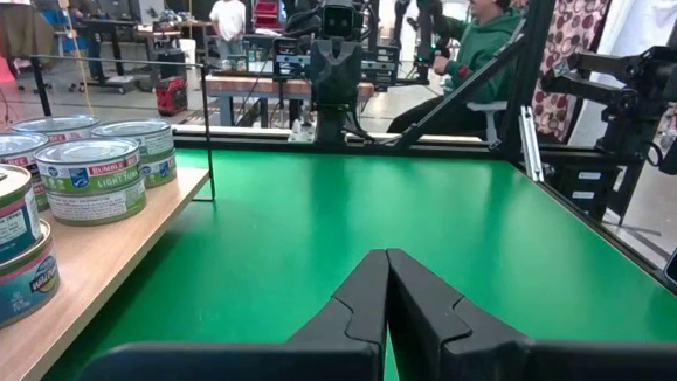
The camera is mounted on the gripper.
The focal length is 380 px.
(1) What is the distance between the camera and point (x=1, y=52) in cm? No need to be exact.
Solution: 343 cm
(2) Between point (x=40, y=372) and point (x=182, y=105), how far is it in cm? No need to be exact.
Solution: 385 cm
(3) Depth to point (x=578, y=293), please. In cm, please. No need to be exact.
Solution: 36 cm
(4) Q: distance between point (x=161, y=279) and point (x=624, y=179) in cm? No need to be exact.
Solution: 89 cm
